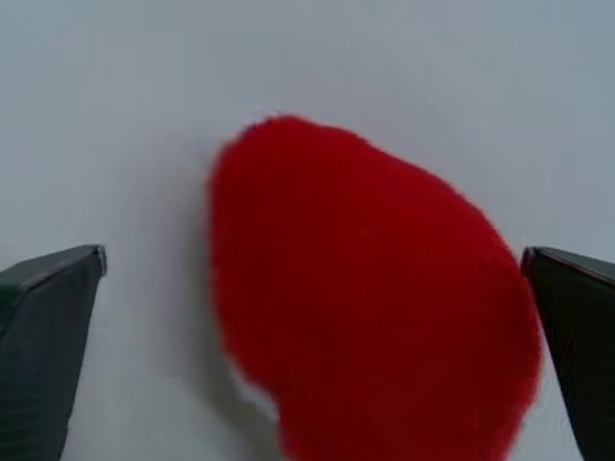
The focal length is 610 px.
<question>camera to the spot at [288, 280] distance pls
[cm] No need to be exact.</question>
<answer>roughly 11 cm</answer>
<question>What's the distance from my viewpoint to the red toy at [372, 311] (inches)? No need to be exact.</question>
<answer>roughly 4 in</answer>
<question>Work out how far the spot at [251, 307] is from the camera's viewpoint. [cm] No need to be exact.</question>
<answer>roughly 11 cm</answer>
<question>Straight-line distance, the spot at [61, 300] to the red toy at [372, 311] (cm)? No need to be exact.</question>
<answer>roughly 5 cm</answer>
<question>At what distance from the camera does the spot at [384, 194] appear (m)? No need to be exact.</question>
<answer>roughly 0.11 m</answer>
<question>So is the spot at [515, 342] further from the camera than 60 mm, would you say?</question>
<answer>yep</answer>
